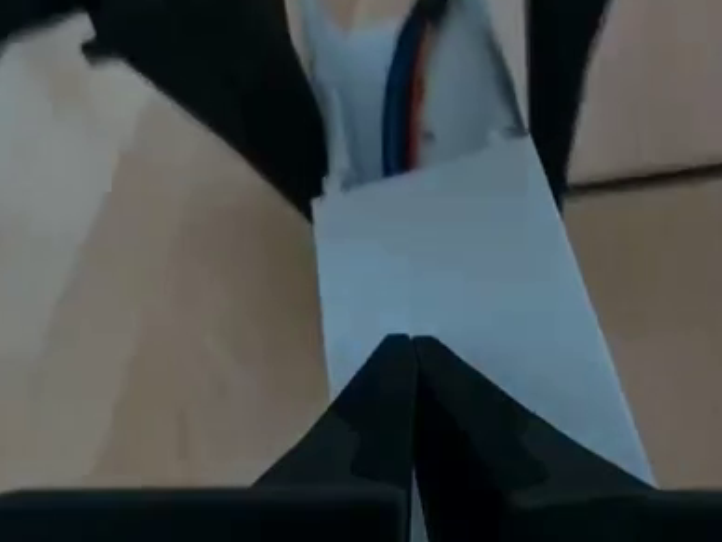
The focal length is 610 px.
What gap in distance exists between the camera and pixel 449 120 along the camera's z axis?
0.132m

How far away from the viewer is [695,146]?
15.2cm

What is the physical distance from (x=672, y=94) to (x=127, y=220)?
0.559 feet

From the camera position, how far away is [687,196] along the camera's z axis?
0.482ft

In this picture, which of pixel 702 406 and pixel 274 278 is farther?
pixel 274 278

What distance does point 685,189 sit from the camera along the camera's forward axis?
0.148 meters

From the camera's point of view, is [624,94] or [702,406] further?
[624,94]

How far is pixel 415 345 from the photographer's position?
0.330 ft

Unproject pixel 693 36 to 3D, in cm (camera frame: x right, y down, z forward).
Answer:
(9.1, -6.4, 16.4)

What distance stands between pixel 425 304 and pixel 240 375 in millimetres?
74

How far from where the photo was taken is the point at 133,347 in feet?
0.594

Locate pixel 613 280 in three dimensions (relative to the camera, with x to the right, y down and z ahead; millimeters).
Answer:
(60, 2, 144)

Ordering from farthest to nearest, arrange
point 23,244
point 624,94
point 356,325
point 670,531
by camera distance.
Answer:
1. point 23,244
2. point 624,94
3. point 356,325
4. point 670,531

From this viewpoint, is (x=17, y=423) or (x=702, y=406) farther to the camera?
(x=17, y=423)

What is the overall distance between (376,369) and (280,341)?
0.080 meters

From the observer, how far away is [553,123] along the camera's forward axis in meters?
0.132

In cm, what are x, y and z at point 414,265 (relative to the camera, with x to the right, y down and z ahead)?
(1.0, -0.1, 11.5)

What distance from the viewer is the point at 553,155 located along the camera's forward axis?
13.3 centimetres

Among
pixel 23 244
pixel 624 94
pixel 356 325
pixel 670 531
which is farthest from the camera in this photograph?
pixel 23 244

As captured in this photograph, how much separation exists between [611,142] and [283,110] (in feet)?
0.282

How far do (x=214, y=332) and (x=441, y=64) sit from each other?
9.6 cm

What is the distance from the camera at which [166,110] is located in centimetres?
22.0

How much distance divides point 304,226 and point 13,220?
0.121m
